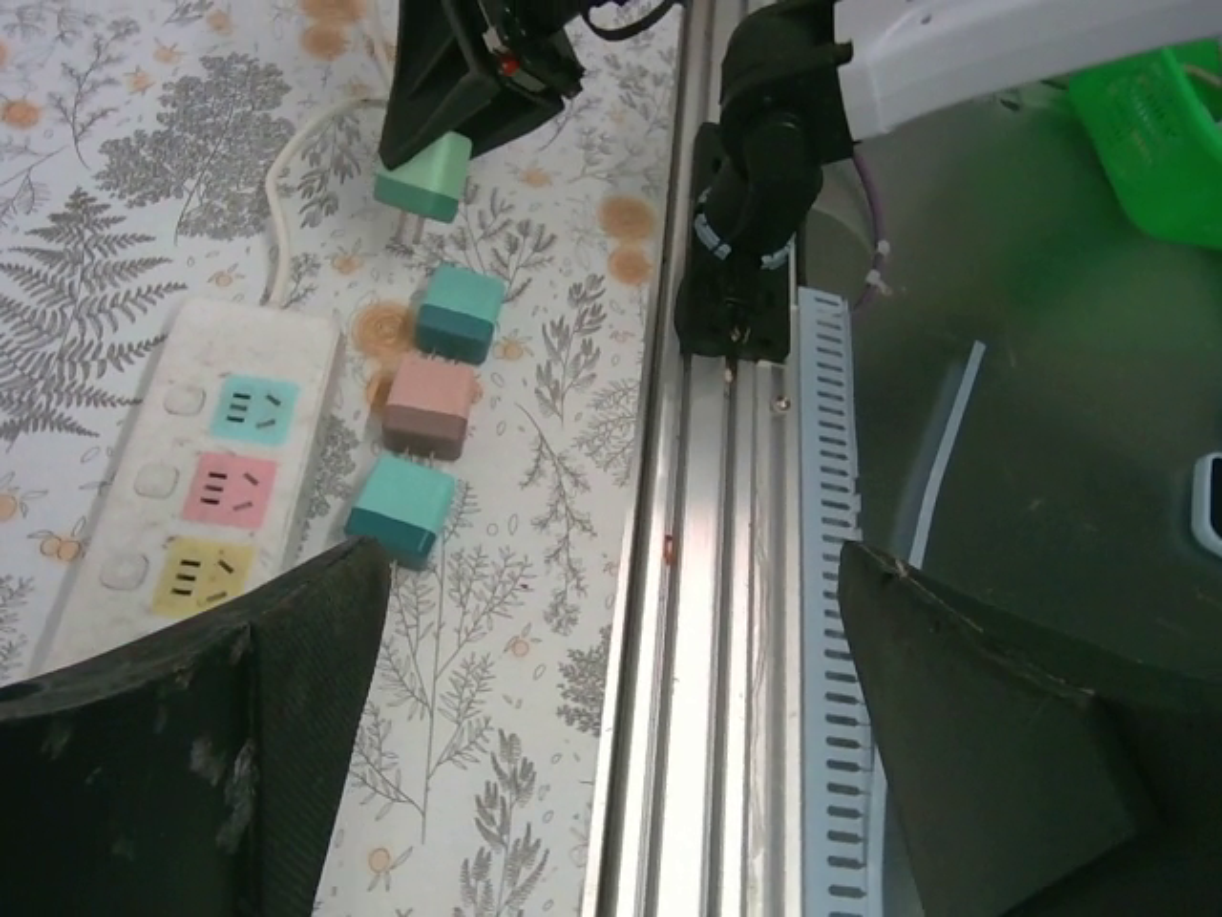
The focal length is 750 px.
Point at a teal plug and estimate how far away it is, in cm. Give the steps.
Location: (426, 186)
Opposite edges: (413, 212), (430, 145)
Apparent size = sqrt((430 - 413)^2 + (212 - 145)^2) = 69 px
Real size: about 3.5 cm
Depth = focal length * real size / apparent size = 750 * 3.5 / 69 = 38.0 cm
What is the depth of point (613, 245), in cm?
48.9
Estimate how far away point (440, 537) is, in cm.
37.9
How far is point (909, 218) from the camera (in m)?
0.566
